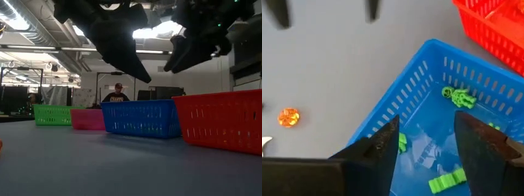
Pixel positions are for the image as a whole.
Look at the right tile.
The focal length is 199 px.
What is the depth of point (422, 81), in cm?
20.2
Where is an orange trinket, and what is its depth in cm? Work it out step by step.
Pixel: (288, 116)
Edge pixels: (277, 117), (300, 117)
Span in pixels = 300 − 277 = 23 px
Physical span ≈ 2.7 cm
Depth = focal length × physical span ÷ span in pixels = 199 × 2.7 ÷ 23 = 23.4 cm
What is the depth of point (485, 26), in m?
0.185
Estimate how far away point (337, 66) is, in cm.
26.7
